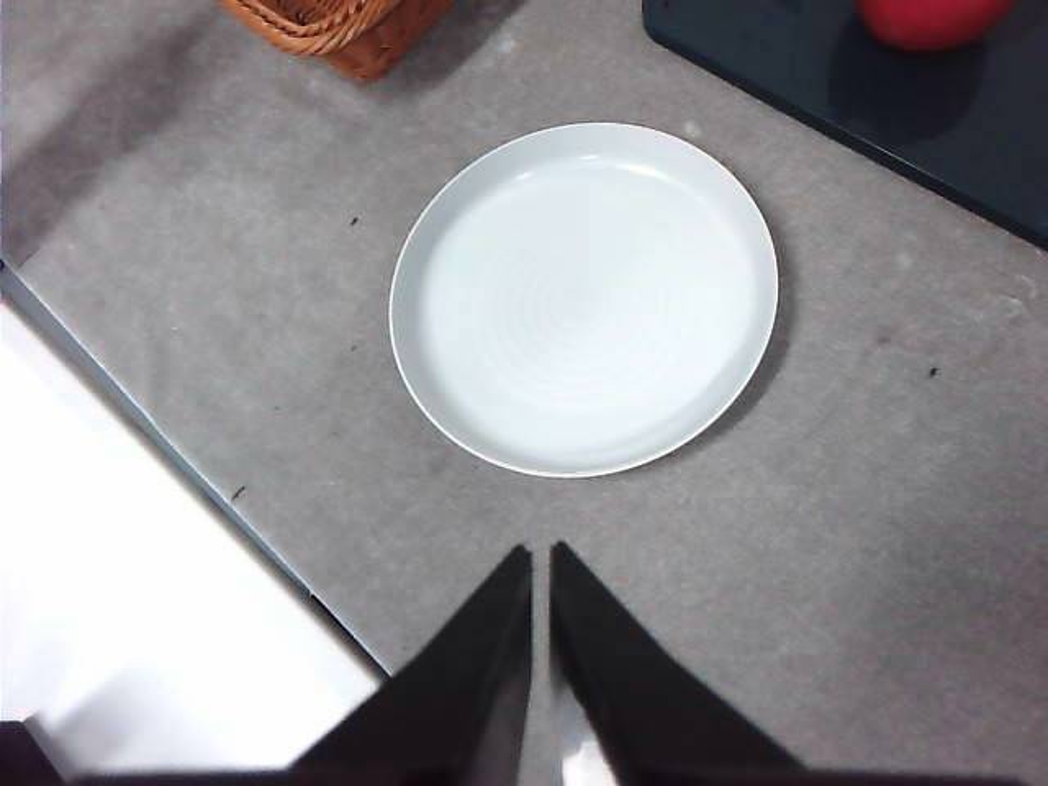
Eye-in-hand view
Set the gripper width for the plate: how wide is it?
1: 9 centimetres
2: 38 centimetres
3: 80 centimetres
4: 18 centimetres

4: 18 centimetres

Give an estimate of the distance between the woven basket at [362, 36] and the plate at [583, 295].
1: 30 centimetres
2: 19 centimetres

2: 19 centimetres

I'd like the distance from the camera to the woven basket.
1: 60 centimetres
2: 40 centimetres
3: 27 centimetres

2: 40 centimetres

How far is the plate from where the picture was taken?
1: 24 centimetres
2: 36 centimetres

2: 36 centimetres

